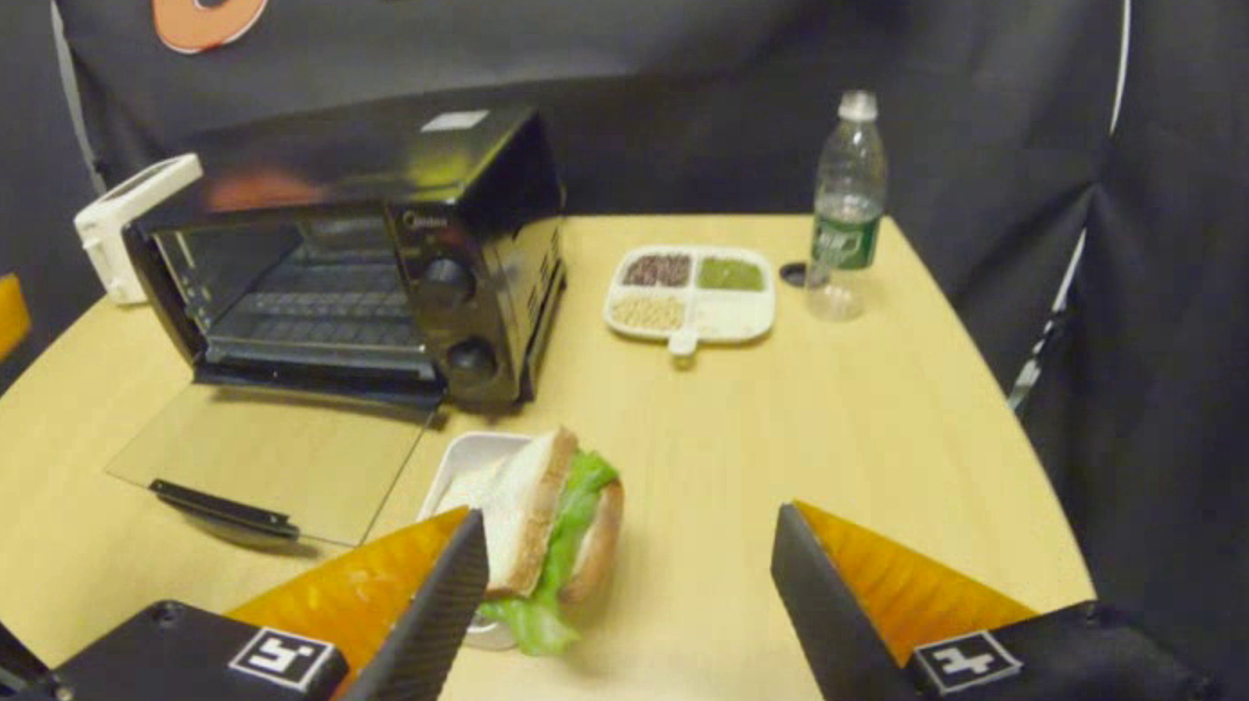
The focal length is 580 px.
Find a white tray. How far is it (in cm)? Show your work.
Location: (725, 312)
Opposite edges: (604, 300), (775, 300)
Span in pixels = 775 - 604 = 171 px
Real span ≈ 16.0 cm
Distance from the camera = focal length × real span / span in pixels = 580 × 16.0 / 171 = 54.3 cm
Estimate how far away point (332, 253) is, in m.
0.616
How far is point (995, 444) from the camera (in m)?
0.369
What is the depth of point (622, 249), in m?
0.661
